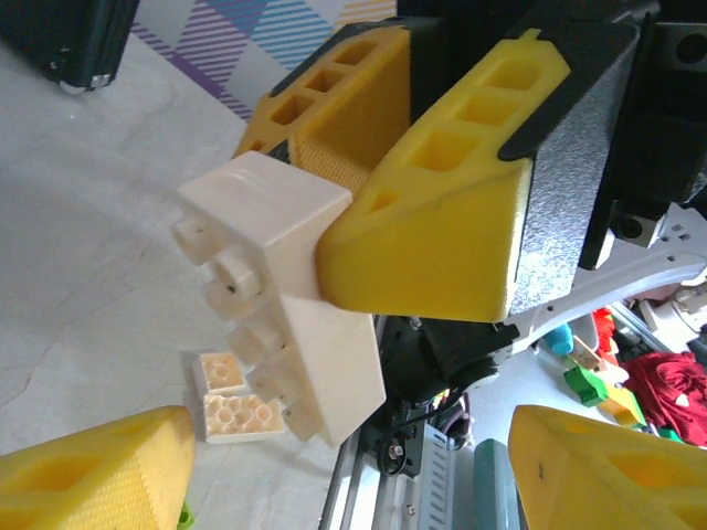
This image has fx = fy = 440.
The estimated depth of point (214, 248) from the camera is 0.08 metres.
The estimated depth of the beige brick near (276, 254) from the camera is 0.07 metres.
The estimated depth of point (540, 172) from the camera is 0.07 metres.
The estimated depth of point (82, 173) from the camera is 0.40 metres.
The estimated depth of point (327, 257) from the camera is 0.08 metres.
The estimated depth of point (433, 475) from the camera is 0.44 metres.
